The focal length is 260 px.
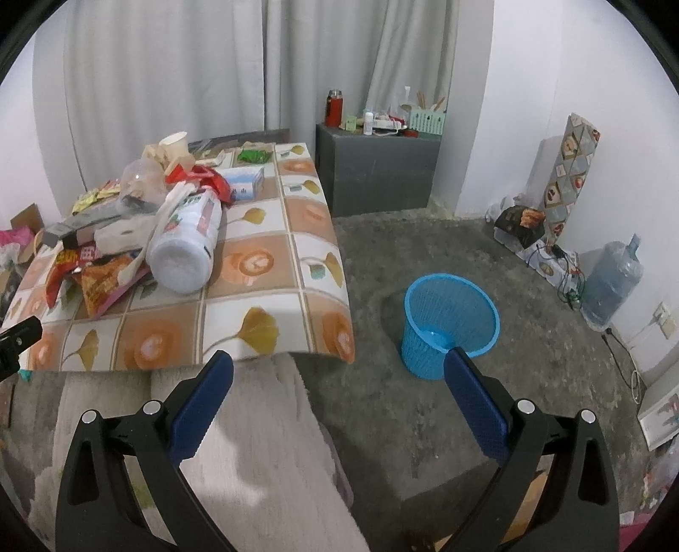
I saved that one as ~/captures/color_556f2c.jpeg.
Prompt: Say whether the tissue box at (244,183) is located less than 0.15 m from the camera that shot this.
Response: no

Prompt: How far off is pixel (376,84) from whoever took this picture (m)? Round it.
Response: It's 1.09 m away.

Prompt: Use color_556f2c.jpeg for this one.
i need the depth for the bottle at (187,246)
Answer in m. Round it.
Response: 0.20 m from the camera.

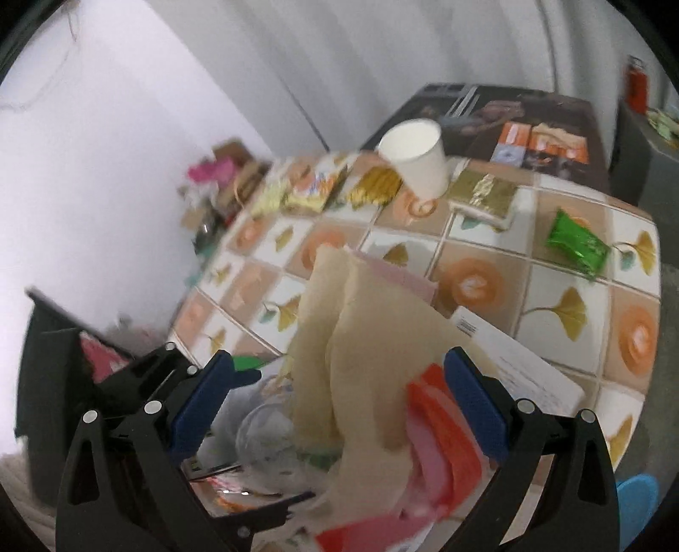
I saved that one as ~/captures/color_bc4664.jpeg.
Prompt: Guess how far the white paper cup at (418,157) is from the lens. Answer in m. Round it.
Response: Its depth is about 0.24 m.

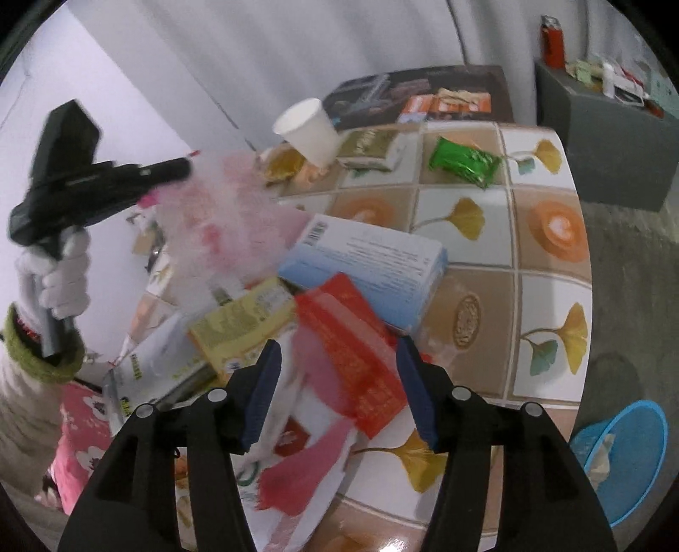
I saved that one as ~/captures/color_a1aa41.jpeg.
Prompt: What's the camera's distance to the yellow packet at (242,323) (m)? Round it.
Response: Somewhere near 0.20 m.

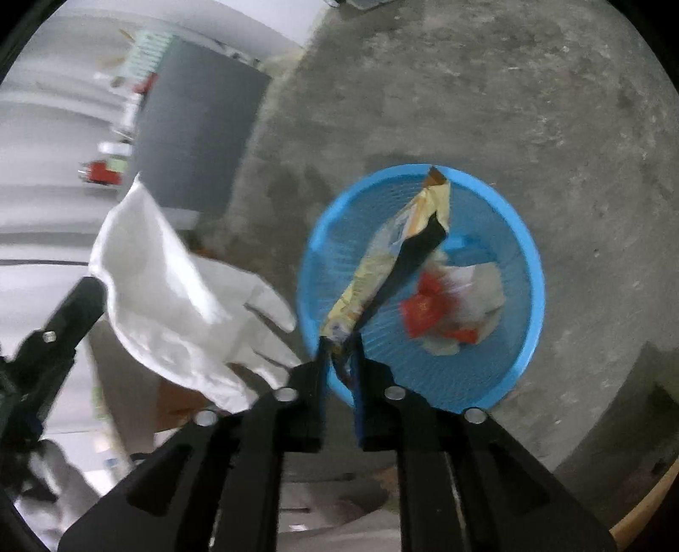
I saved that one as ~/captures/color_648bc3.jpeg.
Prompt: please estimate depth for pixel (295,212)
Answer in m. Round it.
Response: Looks like 0.63 m.

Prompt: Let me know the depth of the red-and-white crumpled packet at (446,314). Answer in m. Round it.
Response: I'd estimate 0.36 m.

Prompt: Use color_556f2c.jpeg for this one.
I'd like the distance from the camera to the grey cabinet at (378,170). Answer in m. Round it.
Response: I'd estimate 1.12 m.

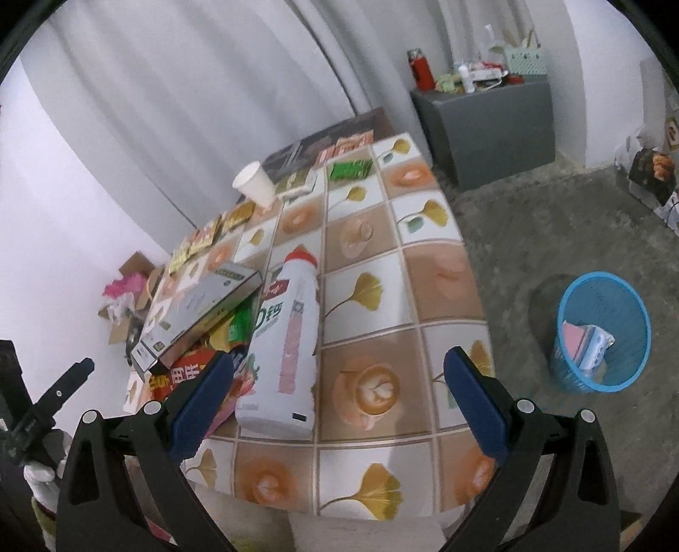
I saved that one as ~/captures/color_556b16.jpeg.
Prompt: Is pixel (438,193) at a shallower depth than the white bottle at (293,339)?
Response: no

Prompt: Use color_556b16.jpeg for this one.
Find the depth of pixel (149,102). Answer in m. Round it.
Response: Its depth is about 0.78 m.

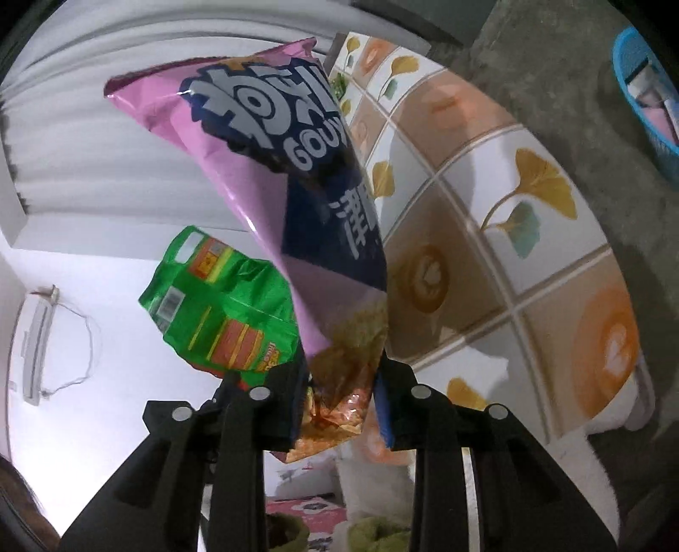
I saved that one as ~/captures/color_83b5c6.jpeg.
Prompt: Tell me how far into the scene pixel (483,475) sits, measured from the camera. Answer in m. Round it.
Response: Roughly 0.05 m from the viewpoint.

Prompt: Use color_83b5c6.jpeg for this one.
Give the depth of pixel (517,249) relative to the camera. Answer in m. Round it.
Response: About 0.11 m from the camera.

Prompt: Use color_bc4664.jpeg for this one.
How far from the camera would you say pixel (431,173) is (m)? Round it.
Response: About 0.26 m.

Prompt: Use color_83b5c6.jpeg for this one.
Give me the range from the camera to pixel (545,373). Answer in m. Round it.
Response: That's 0.08 m.

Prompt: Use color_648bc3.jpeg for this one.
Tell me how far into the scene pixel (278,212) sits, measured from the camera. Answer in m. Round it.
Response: 0.67 m.

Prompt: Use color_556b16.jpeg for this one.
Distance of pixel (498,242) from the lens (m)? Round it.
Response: It's 0.75 m away.

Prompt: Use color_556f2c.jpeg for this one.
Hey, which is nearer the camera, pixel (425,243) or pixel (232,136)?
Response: That's pixel (232,136).

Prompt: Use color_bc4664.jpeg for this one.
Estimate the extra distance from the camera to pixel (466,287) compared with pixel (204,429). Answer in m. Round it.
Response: 0.16 m farther.

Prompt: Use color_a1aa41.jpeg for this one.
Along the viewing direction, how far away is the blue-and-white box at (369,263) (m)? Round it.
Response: It's roughly 0.19 m from the lens.

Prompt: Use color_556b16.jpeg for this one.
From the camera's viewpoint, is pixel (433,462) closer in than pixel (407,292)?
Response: yes

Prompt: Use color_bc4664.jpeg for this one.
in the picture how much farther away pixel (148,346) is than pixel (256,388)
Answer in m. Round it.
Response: Depth difference is 1.15 m.

